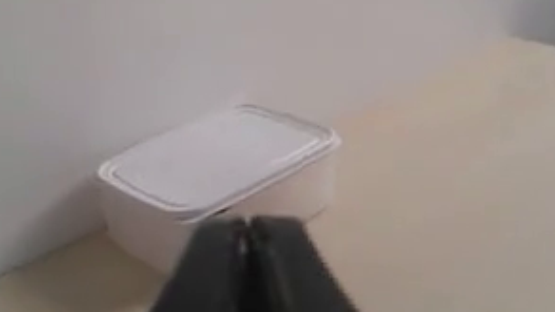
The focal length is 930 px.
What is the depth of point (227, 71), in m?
0.852
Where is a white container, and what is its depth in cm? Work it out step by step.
Position in the image: (248, 160)
Opposite edges: (107, 224), (339, 137)
Span in pixels = sqrt((339 - 107)^2 + (224 - 137)^2) = 248 px
Physical span ≈ 20.2 cm
Depth = focal length * physical span / span in pixels = 930 * 20.2 / 248 = 75.8 cm
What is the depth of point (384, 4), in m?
0.984
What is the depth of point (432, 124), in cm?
92.2
